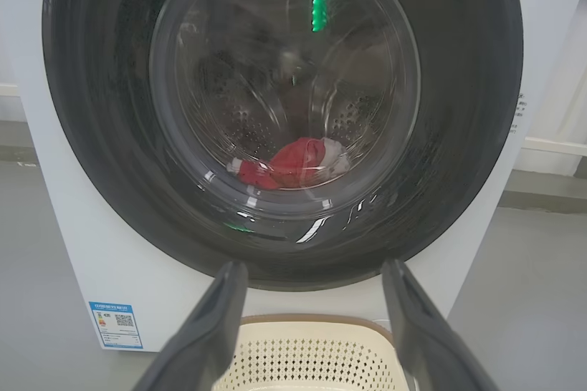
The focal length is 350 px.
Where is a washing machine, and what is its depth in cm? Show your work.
Pixel: (280, 106)
Endpoints: (39, 157), (515, 157)
Size in the image = 515 − 39 = 476 px
Real size ≈ 56.6 cm
Depth = focal length × real size / size in the image = 350 × 56.6 / 476 = 41.6 cm
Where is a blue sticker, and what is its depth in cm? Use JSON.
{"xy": [115, 317], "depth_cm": 53.2}
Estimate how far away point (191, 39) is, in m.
0.373
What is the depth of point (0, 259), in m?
0.757
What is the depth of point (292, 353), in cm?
54.5
